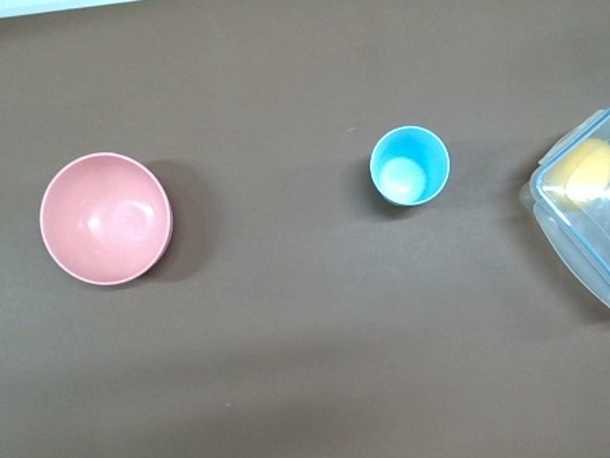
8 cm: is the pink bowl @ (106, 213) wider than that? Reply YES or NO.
YES.
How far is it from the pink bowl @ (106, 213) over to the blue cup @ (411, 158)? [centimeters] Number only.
33.9
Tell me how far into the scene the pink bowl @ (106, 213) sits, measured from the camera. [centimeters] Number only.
57.5
